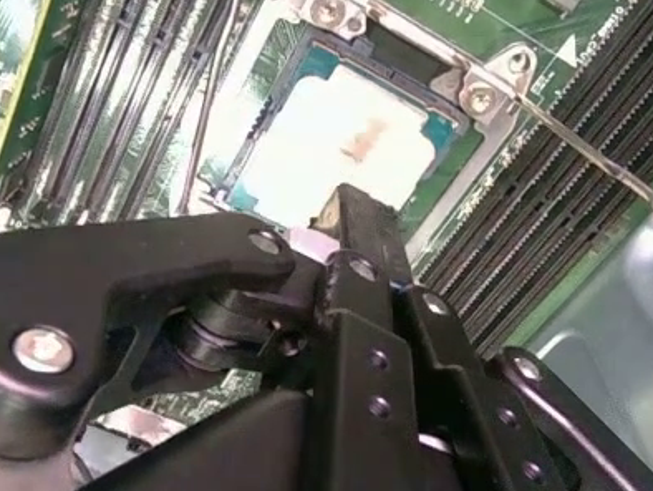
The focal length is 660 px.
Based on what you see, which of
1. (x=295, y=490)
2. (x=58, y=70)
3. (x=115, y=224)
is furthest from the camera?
(x=58, y=70)

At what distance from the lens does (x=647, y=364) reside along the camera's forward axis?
0.180 metres

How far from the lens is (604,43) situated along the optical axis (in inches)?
6.95

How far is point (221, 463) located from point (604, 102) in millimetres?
155

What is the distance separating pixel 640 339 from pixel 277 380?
125 millimetres

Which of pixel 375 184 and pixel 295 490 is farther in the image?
pixel 375 184

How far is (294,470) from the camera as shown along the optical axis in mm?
75

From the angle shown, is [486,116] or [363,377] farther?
[486,116]

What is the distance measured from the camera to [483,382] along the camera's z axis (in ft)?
0.332

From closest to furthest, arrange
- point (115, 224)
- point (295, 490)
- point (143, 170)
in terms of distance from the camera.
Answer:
point (295, 490) < point (115, 224) < point (143, 170)

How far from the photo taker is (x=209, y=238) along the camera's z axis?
0.105 m

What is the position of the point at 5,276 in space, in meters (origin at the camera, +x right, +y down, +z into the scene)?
(-0.037, 0.004, 0.074)

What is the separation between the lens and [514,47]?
0.176m

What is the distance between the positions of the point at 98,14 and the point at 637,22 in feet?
0.453

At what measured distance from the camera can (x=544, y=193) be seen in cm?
19.3

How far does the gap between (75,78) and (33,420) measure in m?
0.136

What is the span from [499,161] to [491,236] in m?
0.025

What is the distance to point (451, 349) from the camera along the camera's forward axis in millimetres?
113

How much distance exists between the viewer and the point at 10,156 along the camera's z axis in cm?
16.7

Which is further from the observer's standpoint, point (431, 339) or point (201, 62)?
point (201, 62)

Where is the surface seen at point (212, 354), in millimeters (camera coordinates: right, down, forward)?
(-19, 18, 107)

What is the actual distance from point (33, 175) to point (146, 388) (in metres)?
0.115

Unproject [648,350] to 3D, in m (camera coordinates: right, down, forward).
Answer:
(0.089, 0.029, 0.182)
